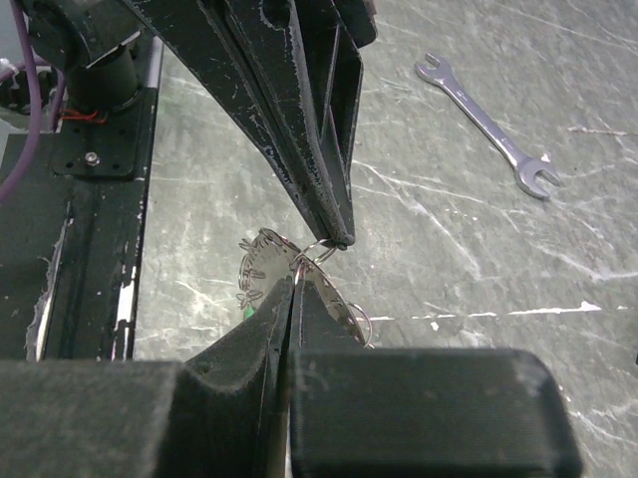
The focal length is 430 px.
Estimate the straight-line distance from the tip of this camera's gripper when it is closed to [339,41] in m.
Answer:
0.096

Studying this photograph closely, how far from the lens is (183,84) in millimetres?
463

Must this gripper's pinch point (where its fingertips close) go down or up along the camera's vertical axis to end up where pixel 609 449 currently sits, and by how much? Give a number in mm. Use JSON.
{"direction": "down", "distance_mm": 160}

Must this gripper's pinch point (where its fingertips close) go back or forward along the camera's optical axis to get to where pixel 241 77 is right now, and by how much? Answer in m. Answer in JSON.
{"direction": "back", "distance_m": 0.018}

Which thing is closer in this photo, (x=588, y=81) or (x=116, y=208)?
(x=116, y=208)

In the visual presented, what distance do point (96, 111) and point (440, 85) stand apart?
0.382 meters

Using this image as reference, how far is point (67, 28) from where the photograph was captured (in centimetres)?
31.5

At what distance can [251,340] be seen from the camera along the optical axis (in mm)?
91

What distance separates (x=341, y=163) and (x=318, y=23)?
51mm

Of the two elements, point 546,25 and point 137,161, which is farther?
point 546,25

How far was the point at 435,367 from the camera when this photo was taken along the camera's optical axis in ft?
0.110

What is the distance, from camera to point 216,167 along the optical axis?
0.424m

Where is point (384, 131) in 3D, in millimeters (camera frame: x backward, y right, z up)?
(-478, 72, 118)

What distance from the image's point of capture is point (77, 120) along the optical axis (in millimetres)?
409

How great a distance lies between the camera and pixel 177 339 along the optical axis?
0.347 metres

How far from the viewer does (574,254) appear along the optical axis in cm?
44.8

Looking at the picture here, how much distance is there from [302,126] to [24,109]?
40.1cm

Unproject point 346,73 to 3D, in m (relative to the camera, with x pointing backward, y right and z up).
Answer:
(-0.174, 0.011, 0.067)

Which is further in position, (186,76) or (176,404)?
(186,76)

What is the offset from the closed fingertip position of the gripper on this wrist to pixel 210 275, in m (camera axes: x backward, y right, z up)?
(-0.226, -0.087, -0.014)

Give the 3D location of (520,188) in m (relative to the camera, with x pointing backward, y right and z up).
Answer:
(-0.475, 0.221, 0.055)

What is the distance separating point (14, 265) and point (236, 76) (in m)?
0.317

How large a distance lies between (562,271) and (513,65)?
0.292m

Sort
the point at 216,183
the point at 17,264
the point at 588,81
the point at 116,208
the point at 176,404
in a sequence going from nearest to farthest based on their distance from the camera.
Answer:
the point at 176,404, the point at 17,264, the point at 116,208, the point at 216,183, the point at 588,81

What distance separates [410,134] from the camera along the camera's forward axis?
483mm

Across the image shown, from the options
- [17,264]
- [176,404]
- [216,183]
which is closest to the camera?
[176,404]

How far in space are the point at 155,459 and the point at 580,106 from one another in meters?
0.654
